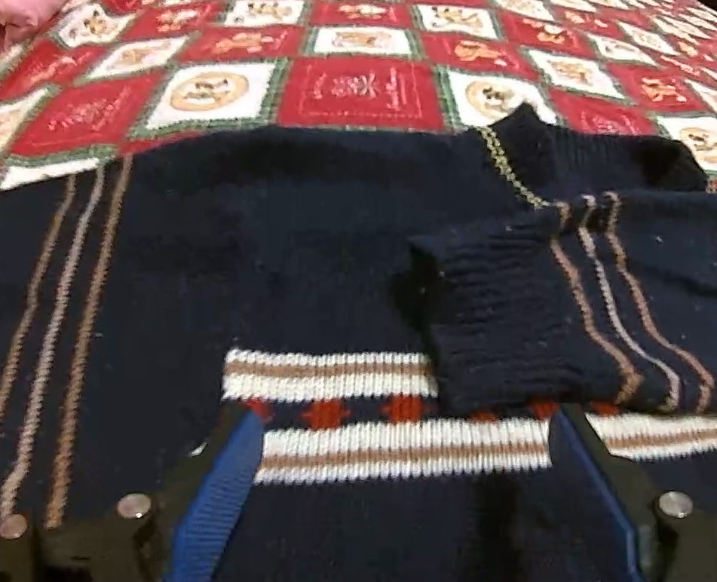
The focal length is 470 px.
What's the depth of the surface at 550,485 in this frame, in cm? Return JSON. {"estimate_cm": 12.9}
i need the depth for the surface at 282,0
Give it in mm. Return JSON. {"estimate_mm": 414}
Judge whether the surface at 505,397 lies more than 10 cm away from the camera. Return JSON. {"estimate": true}
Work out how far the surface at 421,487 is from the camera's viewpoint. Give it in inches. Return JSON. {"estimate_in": 5.1}
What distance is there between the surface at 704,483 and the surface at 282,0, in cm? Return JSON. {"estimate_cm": 52.2}
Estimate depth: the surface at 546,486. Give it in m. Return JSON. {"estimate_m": 0.129}
